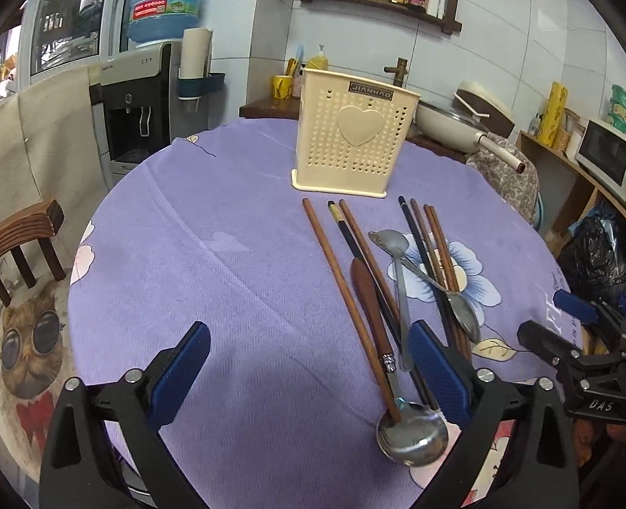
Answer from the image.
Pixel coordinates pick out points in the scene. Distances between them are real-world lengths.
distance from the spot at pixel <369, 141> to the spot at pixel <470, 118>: 0.698 meters
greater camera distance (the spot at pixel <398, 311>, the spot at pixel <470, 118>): the spot at pixel <470, 118>
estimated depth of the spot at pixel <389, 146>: 0.284 meters
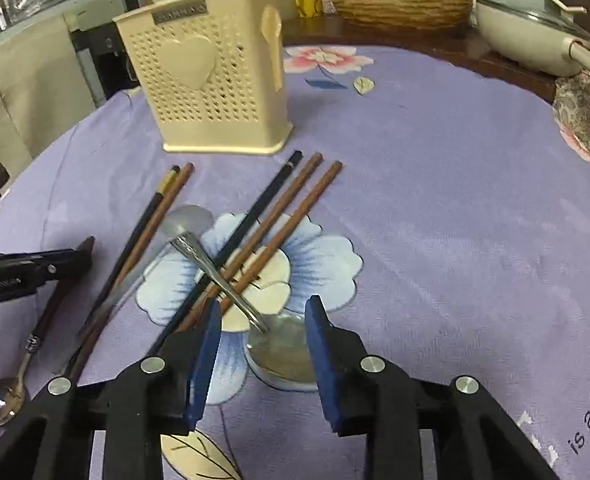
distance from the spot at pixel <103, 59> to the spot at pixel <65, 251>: 0.931 meters
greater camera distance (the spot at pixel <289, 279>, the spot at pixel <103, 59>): the spot at pixel <103, 59>
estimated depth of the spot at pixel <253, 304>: 0.180 meters
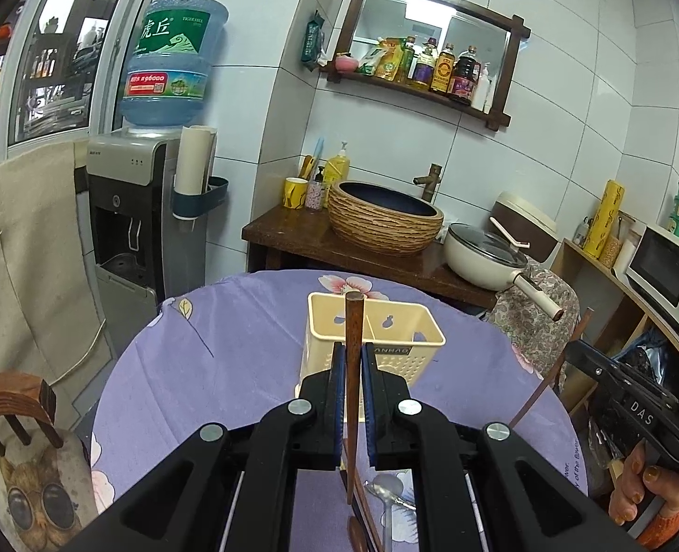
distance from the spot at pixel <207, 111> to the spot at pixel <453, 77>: 0.849 meters
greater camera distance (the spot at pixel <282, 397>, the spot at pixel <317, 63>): the spot at pixel <317, 63>
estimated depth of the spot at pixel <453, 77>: 0.799 meters
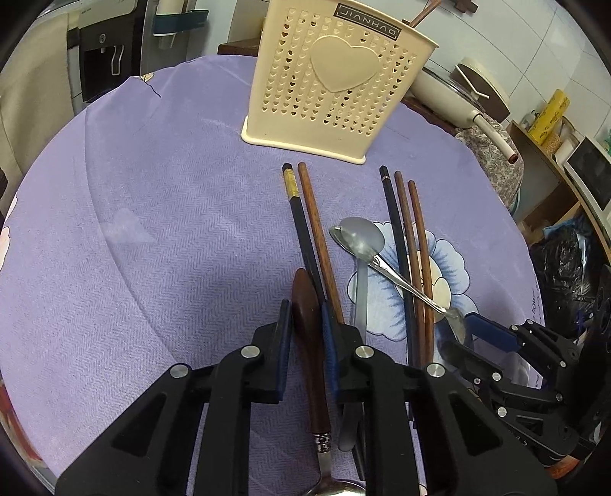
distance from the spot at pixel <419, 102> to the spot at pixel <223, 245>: 0.779 meters
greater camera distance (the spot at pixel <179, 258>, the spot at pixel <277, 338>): the spot at pixel <179, 258>
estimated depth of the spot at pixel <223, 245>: 0.139 meters
